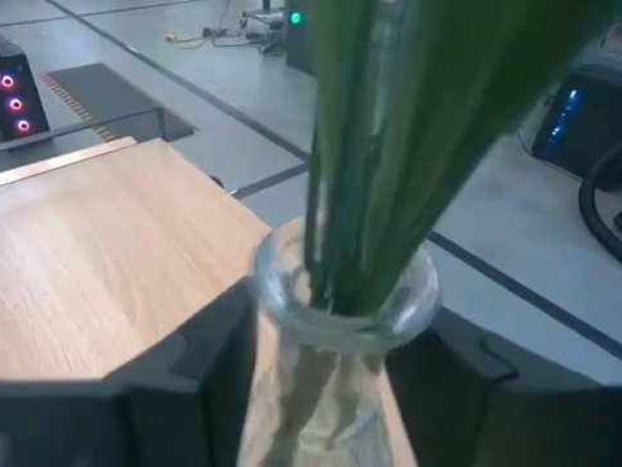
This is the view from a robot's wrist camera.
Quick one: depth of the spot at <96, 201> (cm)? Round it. 29 centimeters
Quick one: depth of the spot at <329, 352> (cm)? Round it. 8 centimeters
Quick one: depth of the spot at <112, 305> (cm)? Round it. 22 centimeters
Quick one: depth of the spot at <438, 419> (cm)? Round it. 8 centimeters
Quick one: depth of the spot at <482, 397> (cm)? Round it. 6 centimeters
